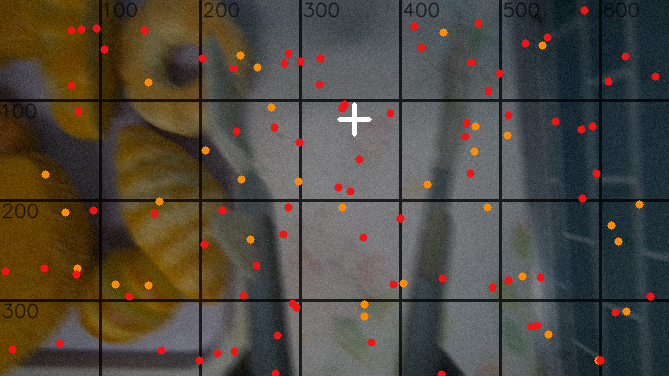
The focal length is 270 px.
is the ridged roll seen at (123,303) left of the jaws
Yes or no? yes
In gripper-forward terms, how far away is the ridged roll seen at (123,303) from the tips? 8.6 centimetres
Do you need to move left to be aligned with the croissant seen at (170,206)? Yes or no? yes
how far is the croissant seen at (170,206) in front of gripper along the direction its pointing 10.8 centimetres
